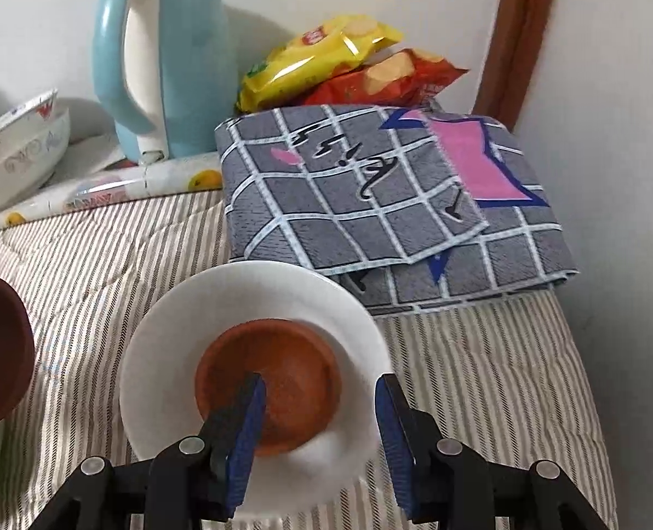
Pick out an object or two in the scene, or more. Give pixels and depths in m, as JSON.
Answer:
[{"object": "folded checked cloth", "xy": [391, 197], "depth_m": 0.248}, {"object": "white bowl", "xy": [183, 340], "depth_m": 0.159}, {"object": "small orange-brown bowl", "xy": [284, 378], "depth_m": 0.159}]

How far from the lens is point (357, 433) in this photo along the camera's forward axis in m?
0.13

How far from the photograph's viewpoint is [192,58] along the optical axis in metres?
0.25

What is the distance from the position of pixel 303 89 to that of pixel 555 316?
0.33m

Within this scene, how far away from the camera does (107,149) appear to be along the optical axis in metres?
0.36

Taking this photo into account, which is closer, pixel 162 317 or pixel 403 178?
pixel 162 317

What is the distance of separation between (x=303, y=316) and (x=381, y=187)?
0.13 metres

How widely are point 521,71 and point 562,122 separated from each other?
0.10 meters

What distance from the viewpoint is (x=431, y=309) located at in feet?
0.75

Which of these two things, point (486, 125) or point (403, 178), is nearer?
point (403, 178)

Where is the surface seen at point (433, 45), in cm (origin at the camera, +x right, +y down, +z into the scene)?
(15.0, -31.5, 39.0)

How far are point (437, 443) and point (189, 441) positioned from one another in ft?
0.21

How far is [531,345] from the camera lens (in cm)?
21.5

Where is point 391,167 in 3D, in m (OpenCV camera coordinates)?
(0.051, -0.077, 0.254)

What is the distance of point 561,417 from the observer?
0.591 feet

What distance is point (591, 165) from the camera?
0.29 metres

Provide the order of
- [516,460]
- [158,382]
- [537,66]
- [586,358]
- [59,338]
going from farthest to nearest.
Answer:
[537,66] > [586,358] > [59,338] > [516,460] > [158,382]

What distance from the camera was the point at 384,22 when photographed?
0.36 m
